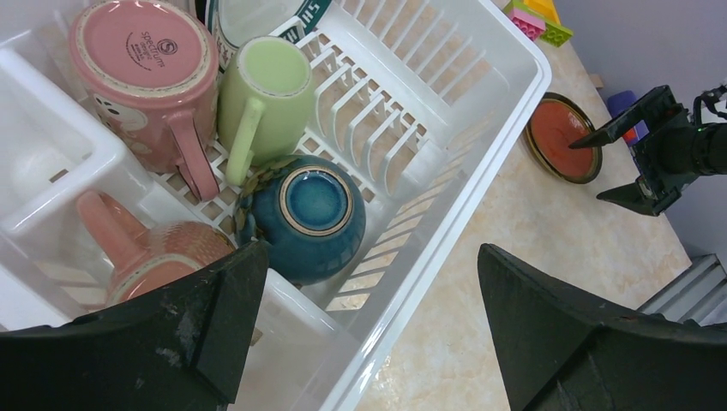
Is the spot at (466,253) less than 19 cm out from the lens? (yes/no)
no
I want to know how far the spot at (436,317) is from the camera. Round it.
40 cm
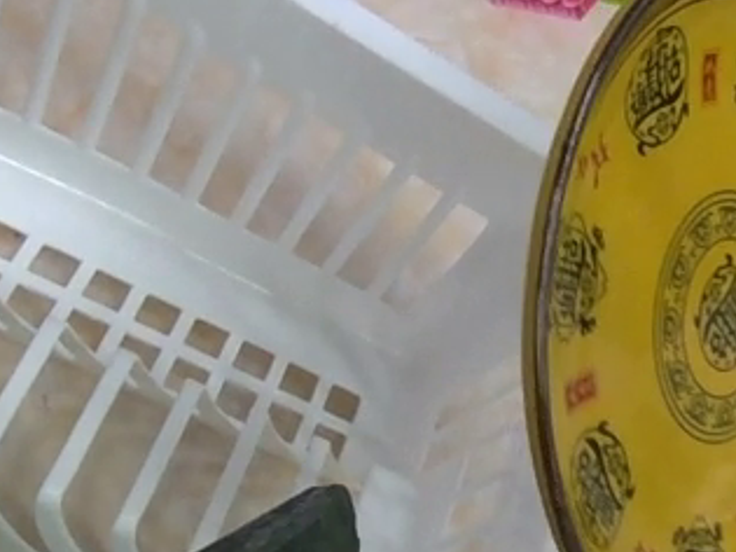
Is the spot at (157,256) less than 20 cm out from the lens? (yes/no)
no
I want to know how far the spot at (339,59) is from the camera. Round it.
35 cm
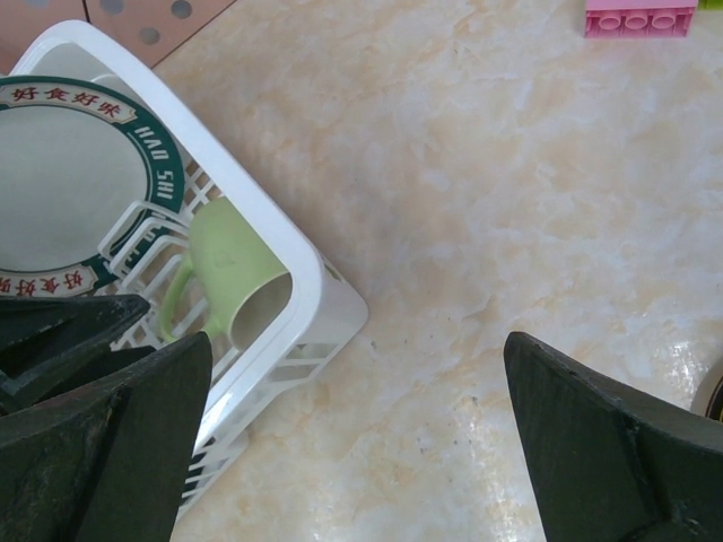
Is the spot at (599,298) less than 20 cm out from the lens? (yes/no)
no
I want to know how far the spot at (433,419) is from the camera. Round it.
34 cm
